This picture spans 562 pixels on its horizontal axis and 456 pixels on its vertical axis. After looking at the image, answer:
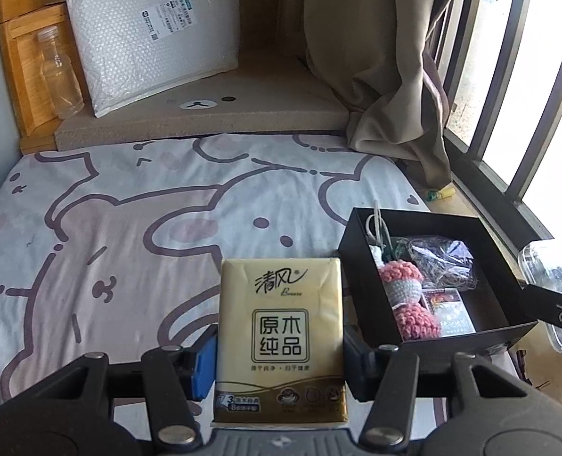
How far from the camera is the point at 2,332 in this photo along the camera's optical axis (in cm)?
29.0

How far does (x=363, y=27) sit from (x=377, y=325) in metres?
0.573

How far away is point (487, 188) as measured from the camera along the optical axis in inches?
21.36

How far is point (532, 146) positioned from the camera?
0.436m

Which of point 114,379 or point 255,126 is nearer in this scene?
point 114,379

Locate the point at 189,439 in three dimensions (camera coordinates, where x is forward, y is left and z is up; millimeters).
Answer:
(56, 18, -40)

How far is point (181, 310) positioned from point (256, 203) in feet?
0.644

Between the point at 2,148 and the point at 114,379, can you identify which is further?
the point at 2,148

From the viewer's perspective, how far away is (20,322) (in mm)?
305

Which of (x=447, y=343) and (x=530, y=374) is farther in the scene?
(x=530, y=374)

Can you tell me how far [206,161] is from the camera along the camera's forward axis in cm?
55.0

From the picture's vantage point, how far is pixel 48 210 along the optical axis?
0.434 meters

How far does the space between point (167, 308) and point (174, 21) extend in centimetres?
59.6

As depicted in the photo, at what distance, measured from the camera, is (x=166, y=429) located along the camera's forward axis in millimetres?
59

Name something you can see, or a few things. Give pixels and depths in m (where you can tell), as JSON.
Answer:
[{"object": "beige curtain", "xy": [395, 49], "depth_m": 0.577}, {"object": "clear bottle", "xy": [60, 73]}, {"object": "bubble-wrap mailer", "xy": [154, 30], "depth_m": 0.594}, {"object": "clear case", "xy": [550, 270]}, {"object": "yellow tissue pack", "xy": [281, 332], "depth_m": 0.131}, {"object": "black open box", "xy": [498, 332], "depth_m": 0.302}]

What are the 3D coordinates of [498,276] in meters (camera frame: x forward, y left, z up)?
(0.385, -0.278, -0.059)

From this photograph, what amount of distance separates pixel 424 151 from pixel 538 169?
0.768 feet

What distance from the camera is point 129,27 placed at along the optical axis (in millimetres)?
552
